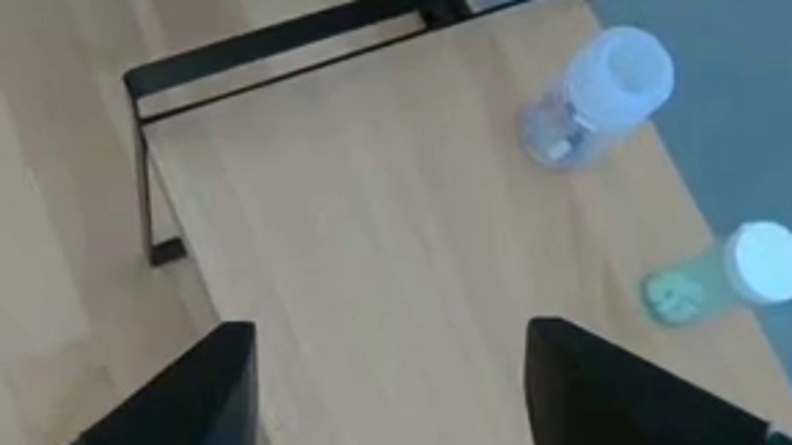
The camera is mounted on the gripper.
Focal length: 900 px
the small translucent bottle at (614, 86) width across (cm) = 2.9
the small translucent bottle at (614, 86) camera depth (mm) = 299
